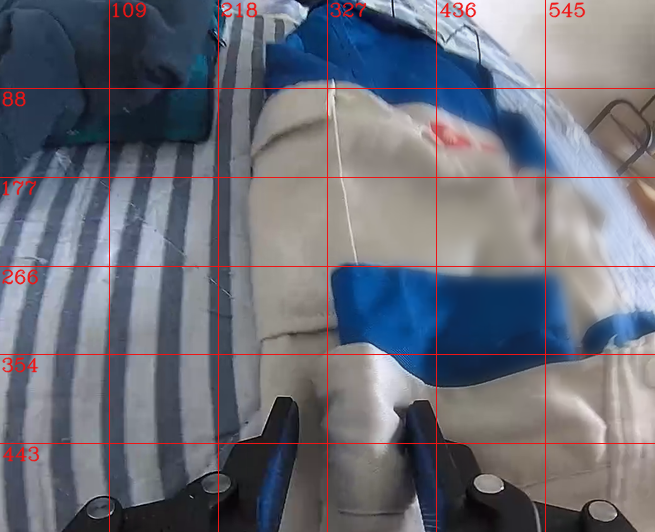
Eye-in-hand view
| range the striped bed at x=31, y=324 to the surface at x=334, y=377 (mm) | 127 |
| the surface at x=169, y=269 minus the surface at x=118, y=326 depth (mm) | 23 |
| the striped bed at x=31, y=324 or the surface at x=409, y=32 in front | striped bed at x=31, y=324 |
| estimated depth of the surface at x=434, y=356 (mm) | 143 |
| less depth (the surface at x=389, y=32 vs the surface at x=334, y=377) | surface at x=334, y=377 |
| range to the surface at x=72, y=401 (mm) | 119 |
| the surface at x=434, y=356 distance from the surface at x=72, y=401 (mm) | 141 |
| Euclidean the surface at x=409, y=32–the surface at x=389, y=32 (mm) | 28 |
